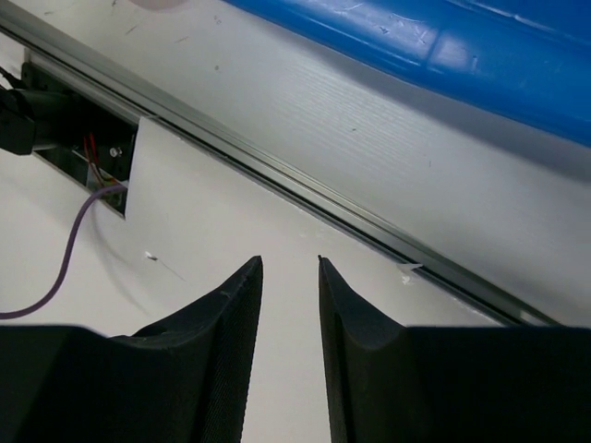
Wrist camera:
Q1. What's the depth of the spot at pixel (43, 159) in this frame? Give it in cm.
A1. 47.8

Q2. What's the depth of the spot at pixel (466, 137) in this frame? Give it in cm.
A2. 25.8

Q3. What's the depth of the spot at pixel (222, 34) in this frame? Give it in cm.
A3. 32.3

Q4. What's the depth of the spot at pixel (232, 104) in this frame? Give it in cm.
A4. 33.5

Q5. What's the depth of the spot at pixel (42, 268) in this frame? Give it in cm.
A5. 54.4

